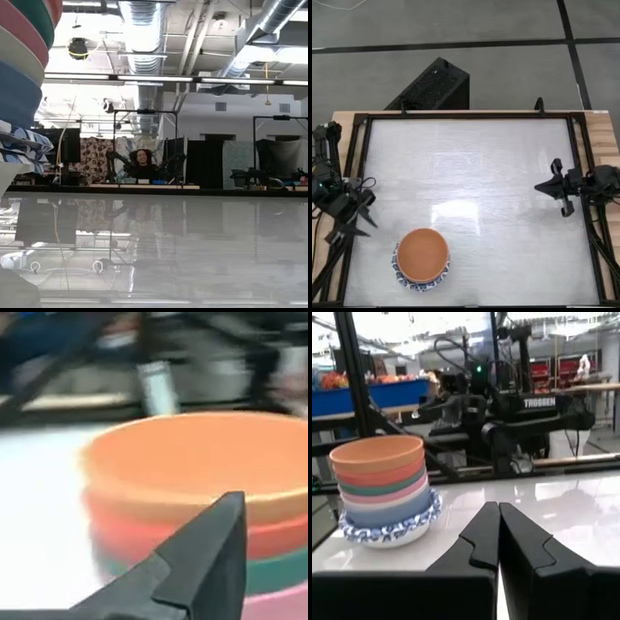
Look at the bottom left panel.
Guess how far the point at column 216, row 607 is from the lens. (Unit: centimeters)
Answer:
Maybe 7.4 cm.
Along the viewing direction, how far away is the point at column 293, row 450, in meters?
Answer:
Approximately 0.296 m.
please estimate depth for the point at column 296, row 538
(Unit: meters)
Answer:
Its depth is about 0.208 m.
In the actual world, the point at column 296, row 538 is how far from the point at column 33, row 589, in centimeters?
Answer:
32.8 cm or so.
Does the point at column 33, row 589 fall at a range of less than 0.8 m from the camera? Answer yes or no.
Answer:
Yes.
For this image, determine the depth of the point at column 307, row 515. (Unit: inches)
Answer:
It's 8.2 in away.
